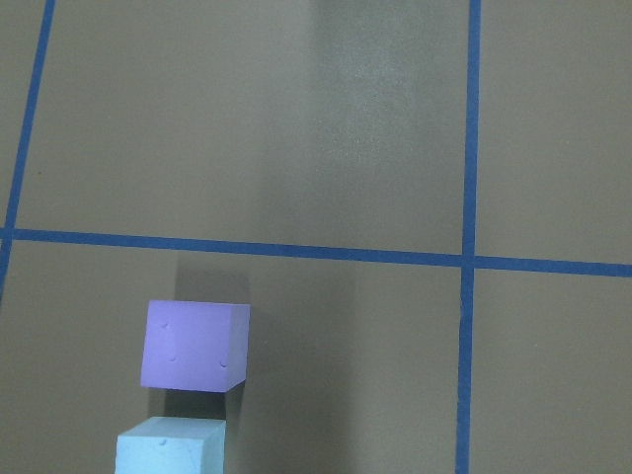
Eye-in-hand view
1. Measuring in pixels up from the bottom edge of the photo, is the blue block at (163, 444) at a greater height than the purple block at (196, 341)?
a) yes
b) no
b
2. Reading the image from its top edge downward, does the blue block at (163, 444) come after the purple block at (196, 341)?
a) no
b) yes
b
